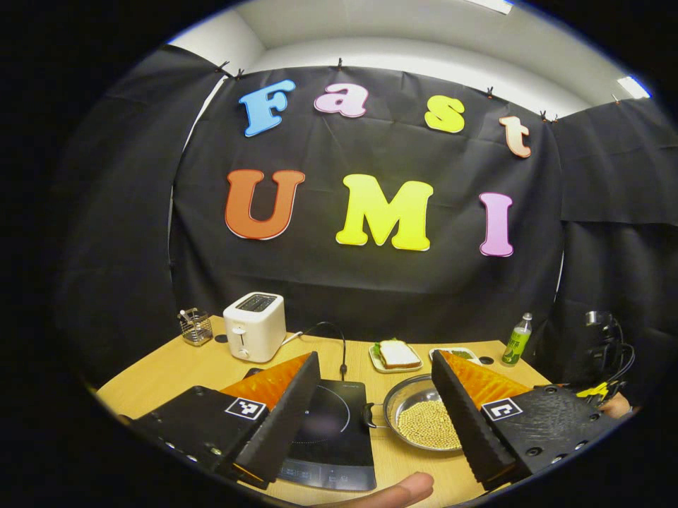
pixel (228, 286) depth value (millimeters): 813
less depth (pixel (405, 152) vs pixel (195, 312)): pixel (195, 312)
real distance pixel (228, 286) to pixel (518, 255) (millimeters): 1178
pixel (518, 255) distance to camera (millimeters): 706
distance from camera to pixel (224, 282) (millimeters): 812
camera-to-pixel (403, 166) distance (millimeters): 775
